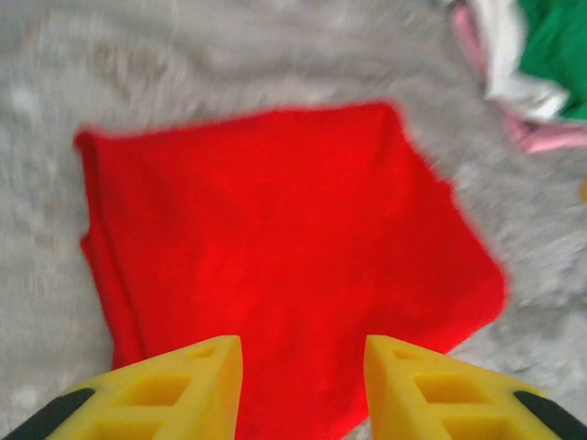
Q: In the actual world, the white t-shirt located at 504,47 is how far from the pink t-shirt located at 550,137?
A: 127 mm.
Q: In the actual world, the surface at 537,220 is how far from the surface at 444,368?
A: 432 mm.
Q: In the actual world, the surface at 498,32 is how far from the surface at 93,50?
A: 439 mm.
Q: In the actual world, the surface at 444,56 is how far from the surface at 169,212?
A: 392 mm.
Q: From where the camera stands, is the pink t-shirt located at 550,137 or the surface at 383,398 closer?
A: The surface at 383,398.
